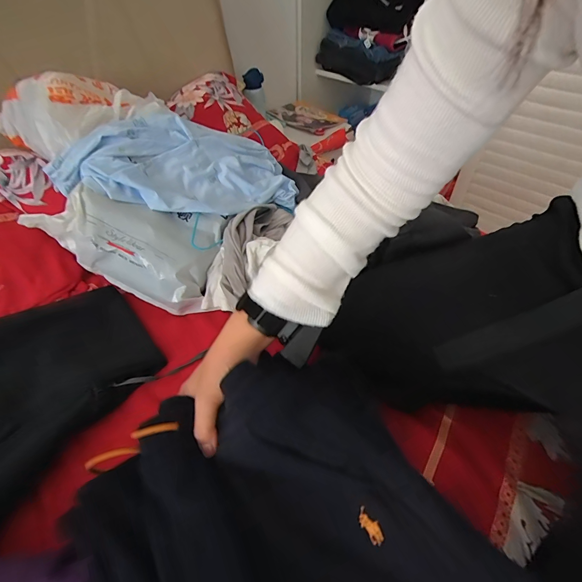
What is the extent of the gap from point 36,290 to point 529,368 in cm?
76.6

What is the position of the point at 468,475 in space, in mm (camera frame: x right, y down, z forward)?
(229, 238, 441)

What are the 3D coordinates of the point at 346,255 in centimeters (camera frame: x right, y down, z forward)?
(5.7, -3.6, 35.1)

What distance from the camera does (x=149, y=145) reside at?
60.6 cm

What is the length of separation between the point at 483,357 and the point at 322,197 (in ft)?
0.85

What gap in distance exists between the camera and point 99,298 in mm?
576

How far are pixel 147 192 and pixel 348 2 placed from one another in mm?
1237

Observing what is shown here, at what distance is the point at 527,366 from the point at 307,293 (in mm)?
262

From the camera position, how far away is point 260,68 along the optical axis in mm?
1250

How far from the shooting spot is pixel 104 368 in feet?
1.62

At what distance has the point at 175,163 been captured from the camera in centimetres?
61.6

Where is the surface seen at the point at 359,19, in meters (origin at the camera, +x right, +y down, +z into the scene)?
(0.262, -1.035, 1.304)

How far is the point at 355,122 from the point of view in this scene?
1737mm

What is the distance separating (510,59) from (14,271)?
0.75 metres

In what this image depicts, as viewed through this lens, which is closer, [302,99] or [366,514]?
[366,514]

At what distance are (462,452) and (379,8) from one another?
1.55 meters

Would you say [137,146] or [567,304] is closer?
[567,304]

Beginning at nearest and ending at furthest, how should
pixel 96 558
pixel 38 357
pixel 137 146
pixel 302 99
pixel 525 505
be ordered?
pixel 96 558
pixel 525 505
pixel 38 357
pixel 137 146
pixel 302 99

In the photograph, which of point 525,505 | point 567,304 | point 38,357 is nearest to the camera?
point 567,304

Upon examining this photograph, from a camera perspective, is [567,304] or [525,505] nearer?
[567,304]

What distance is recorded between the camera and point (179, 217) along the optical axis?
0.60m

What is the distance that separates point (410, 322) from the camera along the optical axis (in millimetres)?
462

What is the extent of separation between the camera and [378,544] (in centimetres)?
28.4
